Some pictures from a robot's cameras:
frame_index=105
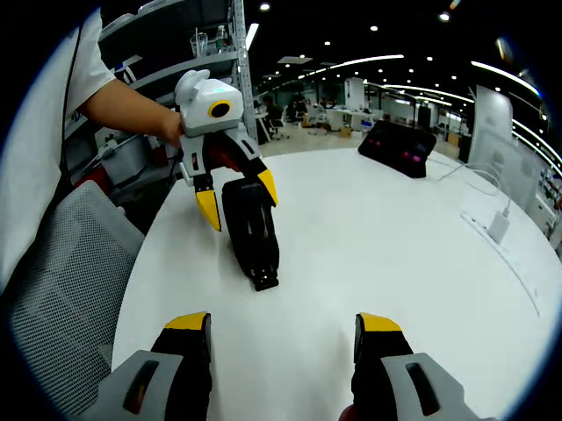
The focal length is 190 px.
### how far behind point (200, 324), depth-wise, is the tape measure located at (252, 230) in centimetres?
8.0

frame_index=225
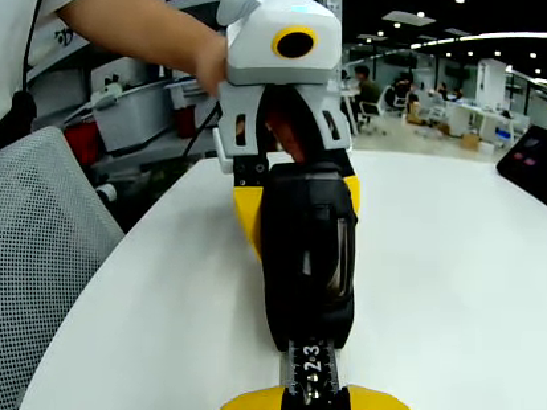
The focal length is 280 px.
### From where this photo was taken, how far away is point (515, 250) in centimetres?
19.3

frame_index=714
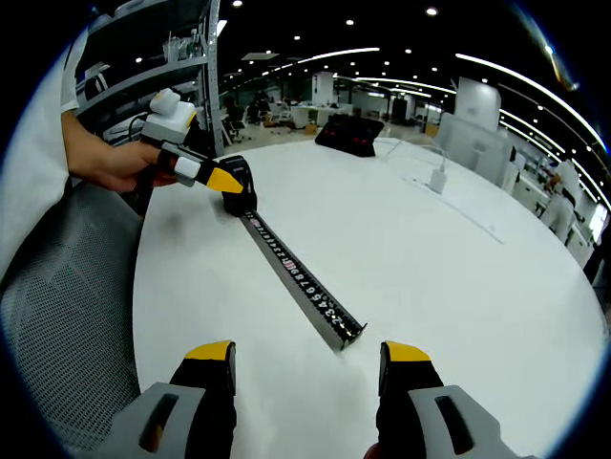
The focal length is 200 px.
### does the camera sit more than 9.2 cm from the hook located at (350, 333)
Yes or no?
yes

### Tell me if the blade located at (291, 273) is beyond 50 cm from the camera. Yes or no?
no

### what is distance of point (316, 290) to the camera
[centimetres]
18.4

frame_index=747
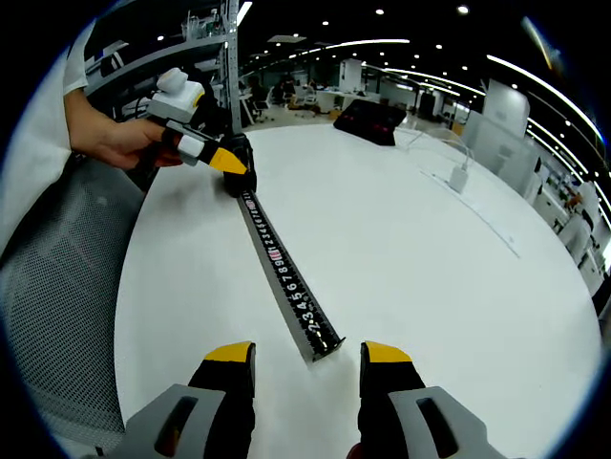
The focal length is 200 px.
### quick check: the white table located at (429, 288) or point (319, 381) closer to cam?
point (319, 381)

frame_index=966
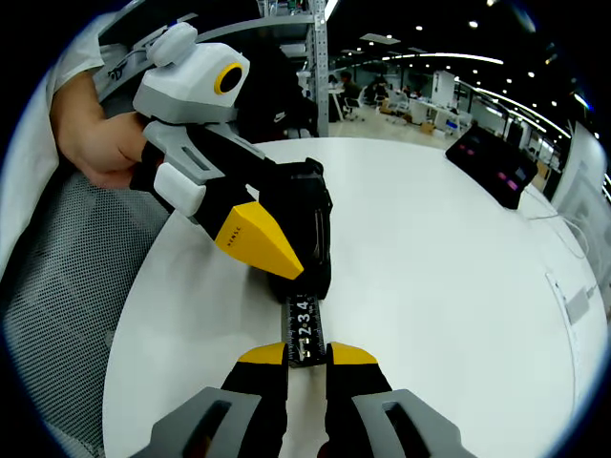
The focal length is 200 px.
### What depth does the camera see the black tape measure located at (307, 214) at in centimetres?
12.5

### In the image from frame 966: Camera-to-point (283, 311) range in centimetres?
15.1

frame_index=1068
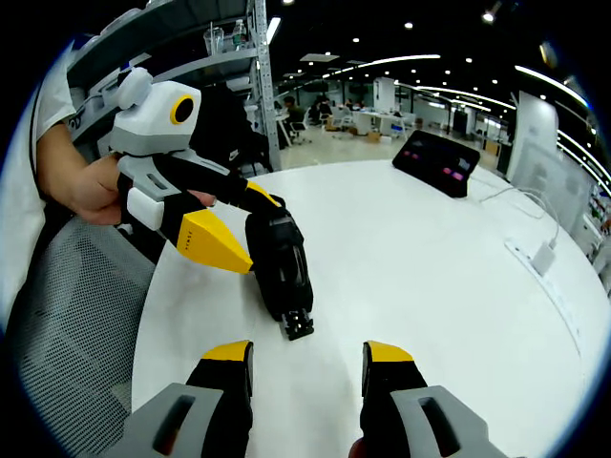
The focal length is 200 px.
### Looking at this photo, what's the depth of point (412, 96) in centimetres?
362.0

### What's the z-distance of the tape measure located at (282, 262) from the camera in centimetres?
15.4

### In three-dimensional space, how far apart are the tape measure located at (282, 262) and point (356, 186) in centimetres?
30.2

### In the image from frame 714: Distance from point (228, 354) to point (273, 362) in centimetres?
7.3

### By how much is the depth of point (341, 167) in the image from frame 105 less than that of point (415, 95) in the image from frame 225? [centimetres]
377.8

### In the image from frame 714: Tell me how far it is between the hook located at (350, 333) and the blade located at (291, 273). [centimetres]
8.4

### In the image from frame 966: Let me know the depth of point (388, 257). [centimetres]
18.2

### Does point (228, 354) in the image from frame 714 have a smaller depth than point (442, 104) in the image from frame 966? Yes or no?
yes

